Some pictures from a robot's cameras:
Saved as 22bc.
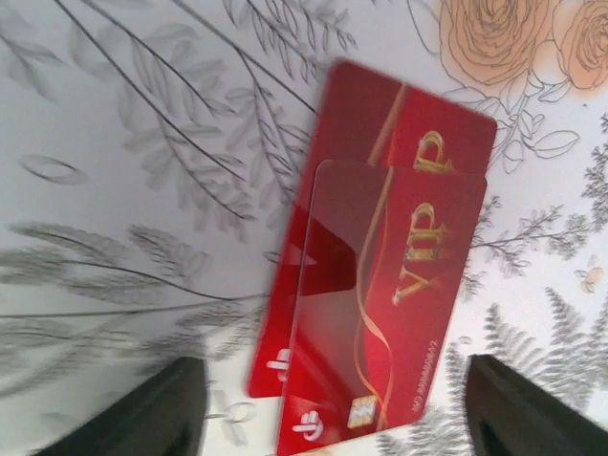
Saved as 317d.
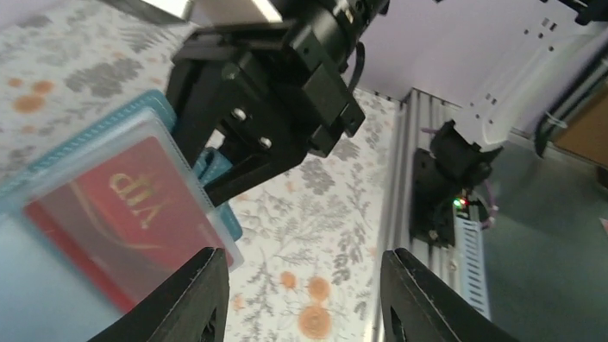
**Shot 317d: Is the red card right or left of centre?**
left

